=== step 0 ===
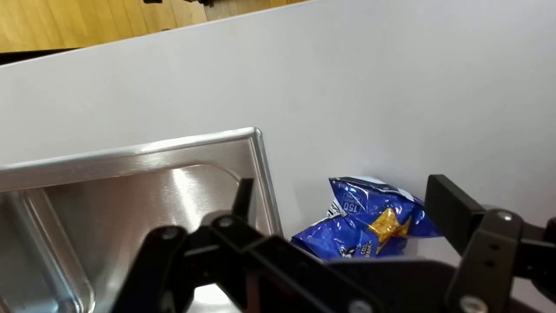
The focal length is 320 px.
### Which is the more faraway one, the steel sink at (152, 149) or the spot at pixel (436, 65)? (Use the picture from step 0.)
The steel sink at (152, 149)

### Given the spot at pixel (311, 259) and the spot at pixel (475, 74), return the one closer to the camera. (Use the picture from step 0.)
The spot at pixel (311, 259)

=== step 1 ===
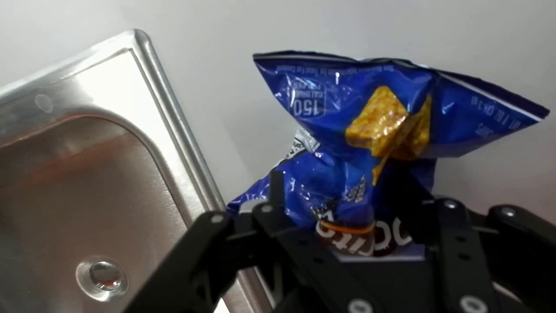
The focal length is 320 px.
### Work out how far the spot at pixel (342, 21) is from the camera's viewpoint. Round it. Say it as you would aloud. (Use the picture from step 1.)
Twenty centimetres

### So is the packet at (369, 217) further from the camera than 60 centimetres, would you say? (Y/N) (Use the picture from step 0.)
N

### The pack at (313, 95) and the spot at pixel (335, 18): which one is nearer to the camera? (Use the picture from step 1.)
The pack at (313, 95)

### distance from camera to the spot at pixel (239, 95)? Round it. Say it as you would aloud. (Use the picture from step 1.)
Twenty-two centimetres

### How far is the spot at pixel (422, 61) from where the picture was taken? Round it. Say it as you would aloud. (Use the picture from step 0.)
Thirty-two centimetres

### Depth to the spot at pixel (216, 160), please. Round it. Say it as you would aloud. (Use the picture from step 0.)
Thirty-six centimetres

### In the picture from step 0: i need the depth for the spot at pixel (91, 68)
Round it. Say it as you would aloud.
Thirty-six centimetres

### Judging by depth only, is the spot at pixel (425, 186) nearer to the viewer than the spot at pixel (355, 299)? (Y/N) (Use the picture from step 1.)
N

